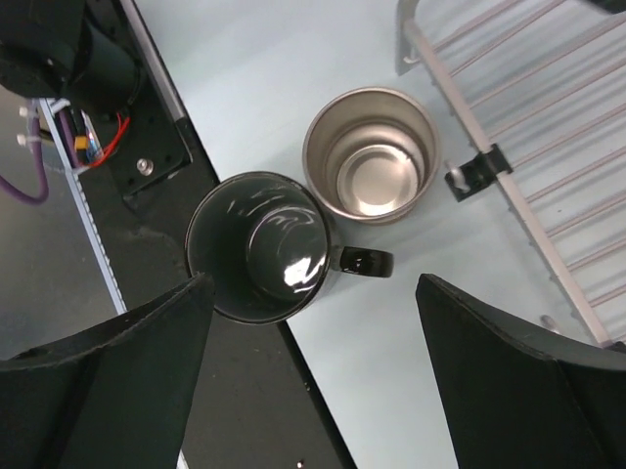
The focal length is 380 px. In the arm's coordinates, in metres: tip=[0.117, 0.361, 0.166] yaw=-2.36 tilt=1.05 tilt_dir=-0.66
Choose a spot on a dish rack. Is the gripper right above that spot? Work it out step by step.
Dish rack: at (563, 134)
Going straight down, the gripper lands at: (360, 285)
Gap right in the image ≈ 0.150 m
Gap up in the image ≈ 0.105 m
Image right, in the arm's axes = (cos(yaw), sin(yaw)) = (cos(-2.36), sin(-2.36)) = (-0.710, -0.704)
Image up, in the arm's axes = (-sin(yaw), cos(yaw)) = (0.704, -0.710)
Move = gap right × image right + gap up × image up = 0.150 × (-0.710, -0.704) + 0.105 × (0.704, -0.710) = (-0.033, -0.180) m
Target = tip + move = (0.117, 0.361) + (-0.033, -0.180) = (0.084, 0.181) m
Length of the move = √((-0.033)² + (-0.180)²) = 0.183 m
Lined up (within 0.02 m)? 0.183 ≥ 0.02, so no
